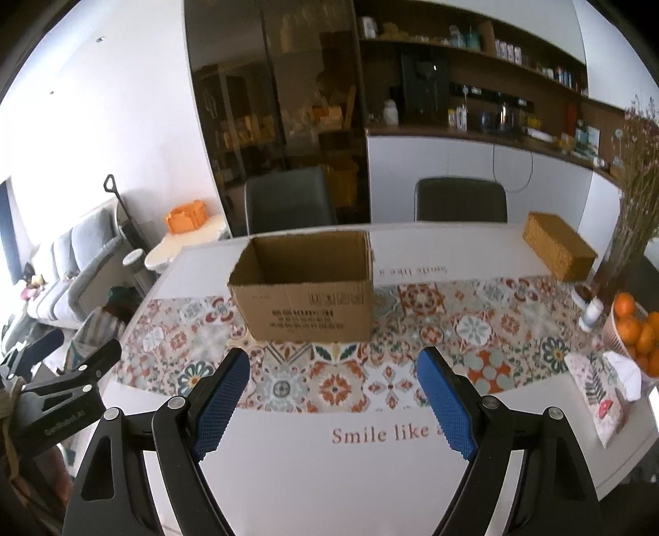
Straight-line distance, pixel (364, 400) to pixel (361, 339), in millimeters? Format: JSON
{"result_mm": 119}

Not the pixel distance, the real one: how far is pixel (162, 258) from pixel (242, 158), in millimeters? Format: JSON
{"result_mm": 799}

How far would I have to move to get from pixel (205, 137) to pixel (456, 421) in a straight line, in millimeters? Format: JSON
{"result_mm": 1508}

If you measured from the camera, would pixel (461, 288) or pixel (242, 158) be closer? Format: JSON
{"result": "pixel (461, 288)"}

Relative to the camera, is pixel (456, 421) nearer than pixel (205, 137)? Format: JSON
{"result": true}

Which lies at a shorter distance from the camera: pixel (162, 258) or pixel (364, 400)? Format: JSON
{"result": "pixel (364, 400)"}

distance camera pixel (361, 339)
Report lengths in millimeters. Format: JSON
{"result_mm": 457}

